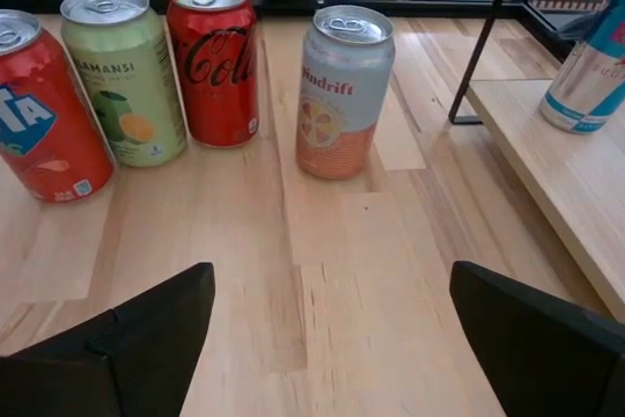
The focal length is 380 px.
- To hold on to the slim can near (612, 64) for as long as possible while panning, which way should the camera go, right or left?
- Right.
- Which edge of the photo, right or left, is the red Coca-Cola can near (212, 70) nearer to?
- Left.
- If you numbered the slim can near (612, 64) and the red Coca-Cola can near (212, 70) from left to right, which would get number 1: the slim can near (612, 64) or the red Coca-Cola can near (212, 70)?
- The red Coca-Cola can.
